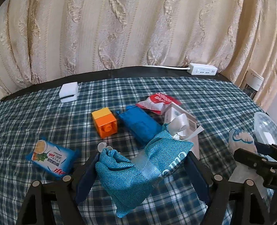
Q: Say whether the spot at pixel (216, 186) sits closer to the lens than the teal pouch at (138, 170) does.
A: yes
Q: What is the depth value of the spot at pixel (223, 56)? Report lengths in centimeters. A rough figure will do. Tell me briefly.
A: From where the picture was taken, the spot at pixel (223, 56) is about 46 cm away.
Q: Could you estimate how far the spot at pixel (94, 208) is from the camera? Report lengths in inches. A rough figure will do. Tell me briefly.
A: The spot at pixel (94, 208) lies at roughly 4 in from the camera.
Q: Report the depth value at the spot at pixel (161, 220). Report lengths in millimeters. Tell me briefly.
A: The spot at pixel (161, 220) appears at a camera distance of 107 mm.
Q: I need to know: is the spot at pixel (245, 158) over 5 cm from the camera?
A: yes
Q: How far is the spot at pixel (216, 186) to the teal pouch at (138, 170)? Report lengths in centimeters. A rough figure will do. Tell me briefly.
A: Straight-line distance, the spot at pixel (216, 186) to the teal pouch at (138, 170): 6 cm.
